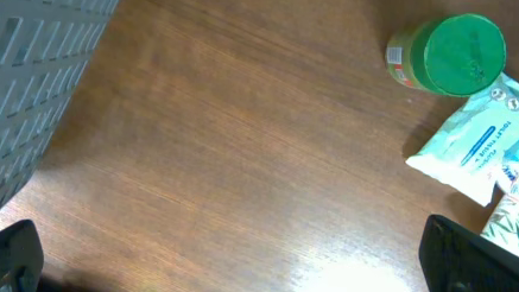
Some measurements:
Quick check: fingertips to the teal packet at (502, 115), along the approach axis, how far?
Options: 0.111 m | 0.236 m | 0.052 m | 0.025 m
0.236 m
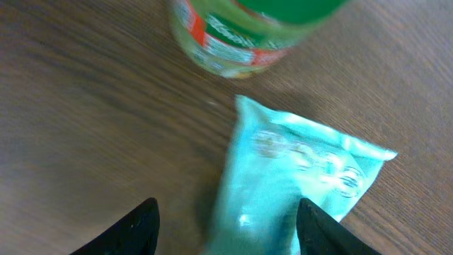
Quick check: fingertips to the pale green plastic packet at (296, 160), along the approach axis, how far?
0.029 m.
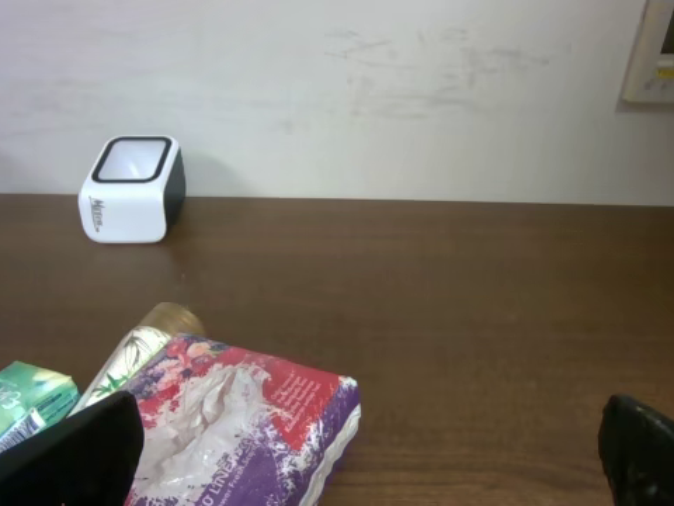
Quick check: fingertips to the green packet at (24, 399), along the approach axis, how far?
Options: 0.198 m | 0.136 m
0.136 m
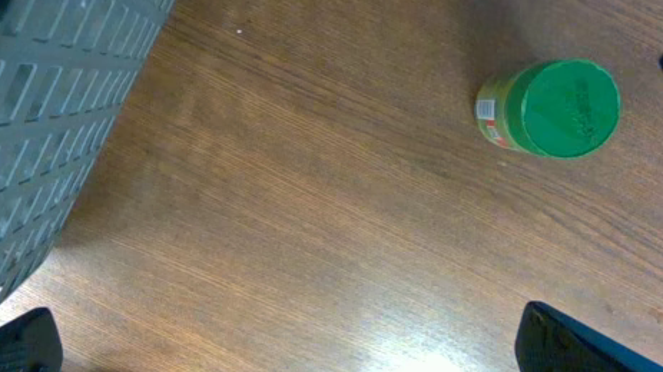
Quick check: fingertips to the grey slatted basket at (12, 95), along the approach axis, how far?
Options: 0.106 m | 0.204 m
0.106 m
